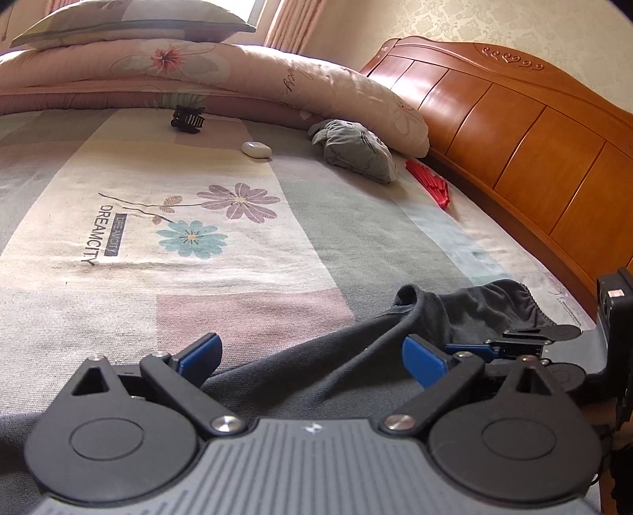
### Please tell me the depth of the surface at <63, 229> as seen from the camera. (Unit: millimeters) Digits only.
216

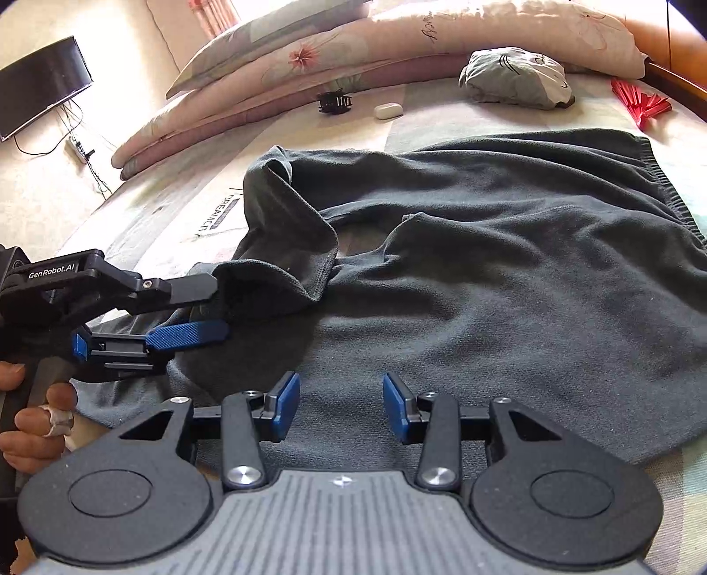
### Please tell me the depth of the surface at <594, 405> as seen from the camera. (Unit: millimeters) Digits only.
131

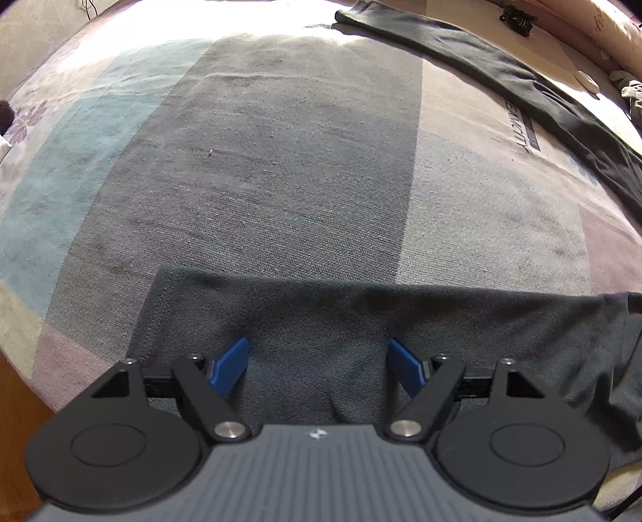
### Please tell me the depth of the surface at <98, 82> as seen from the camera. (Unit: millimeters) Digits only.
254

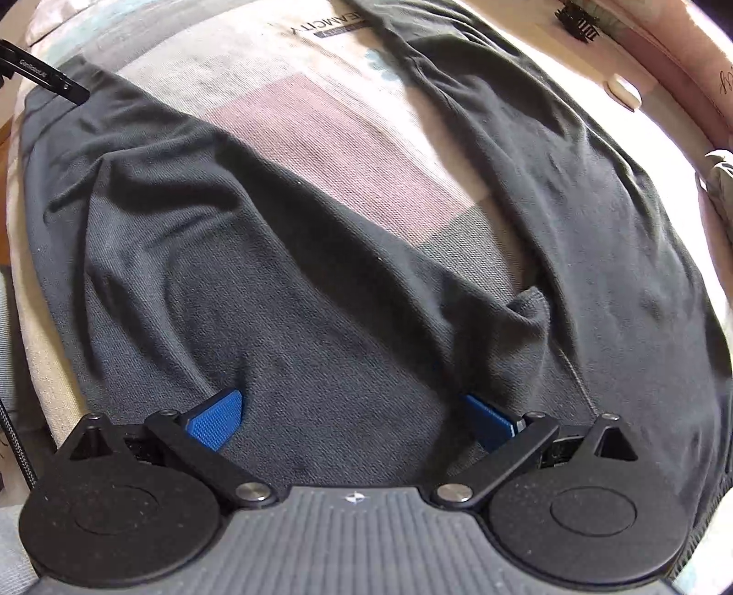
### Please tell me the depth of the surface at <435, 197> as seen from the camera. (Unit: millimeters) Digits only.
184

